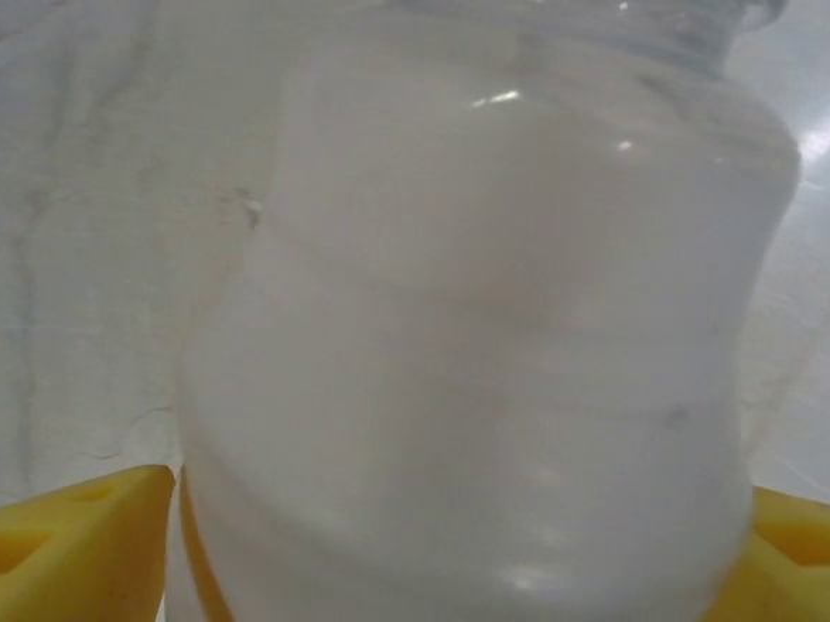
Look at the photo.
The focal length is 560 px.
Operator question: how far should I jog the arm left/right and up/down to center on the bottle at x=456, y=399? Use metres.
right by 0.011, up by 0.006
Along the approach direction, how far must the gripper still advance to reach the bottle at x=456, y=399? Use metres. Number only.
0.018
